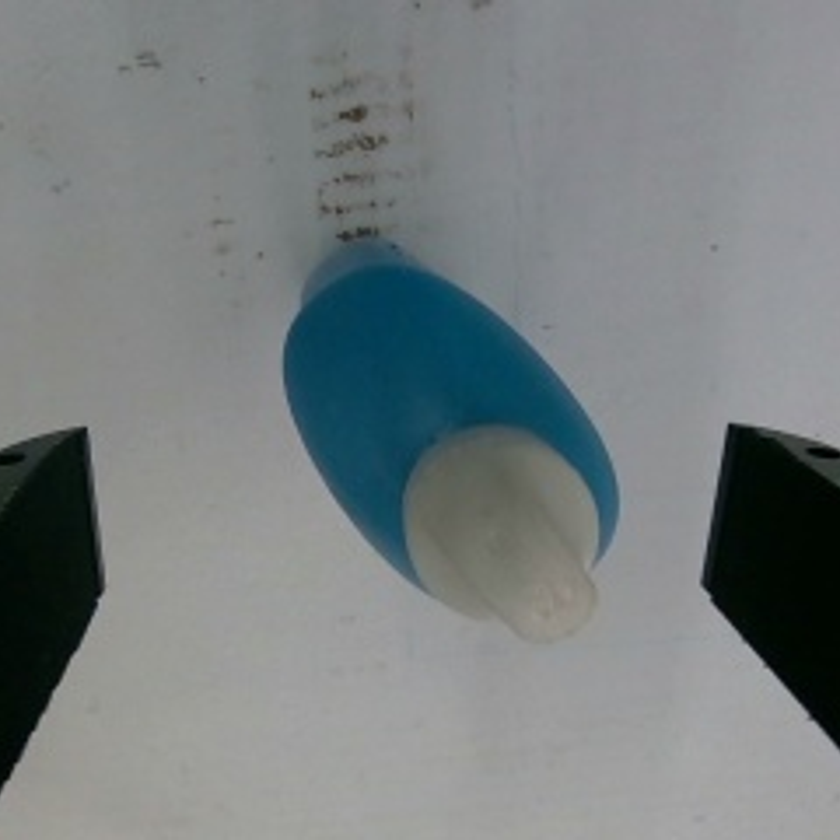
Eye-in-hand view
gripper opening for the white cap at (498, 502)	31 millimeters
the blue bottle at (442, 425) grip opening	49 millimeters
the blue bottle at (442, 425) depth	140 millimeters
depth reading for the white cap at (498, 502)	124 millimeters
